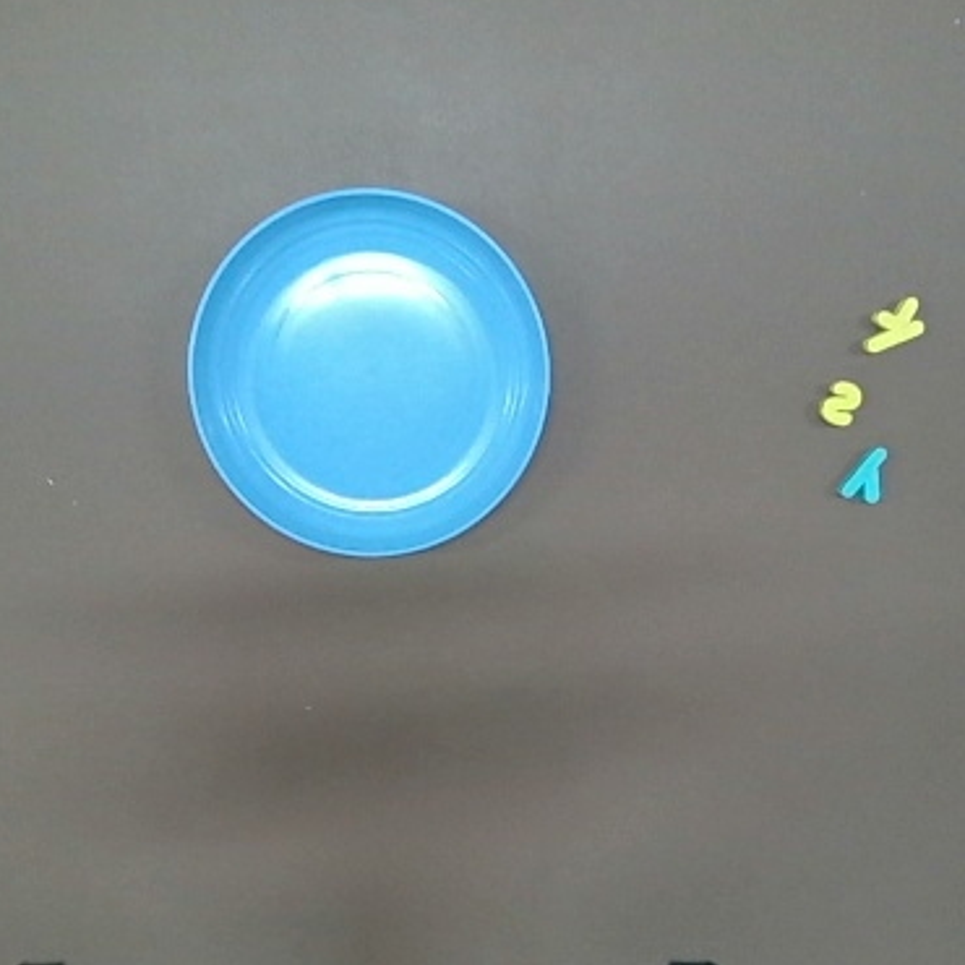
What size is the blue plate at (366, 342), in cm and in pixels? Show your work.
Physical size: about 19.9 cm
Edge pixels: (239, 243), (499, 503)
Size in the image = sqrt((499 - 239)^2 + (503 - 243)^2) = 368 px
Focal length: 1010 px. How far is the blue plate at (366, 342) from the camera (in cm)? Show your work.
Distance from the camera = focal length * physical size / size in the image = 1010 * 19.9 / 368 = 54.6 cm
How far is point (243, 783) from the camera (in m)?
0.640
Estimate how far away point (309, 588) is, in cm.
60.8
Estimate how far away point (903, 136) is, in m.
0.551
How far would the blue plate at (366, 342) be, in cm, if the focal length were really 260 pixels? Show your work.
Distance from the camera = focal length * physical size / size in the image = 260 * 19.9 / 368 = 14.1 cm
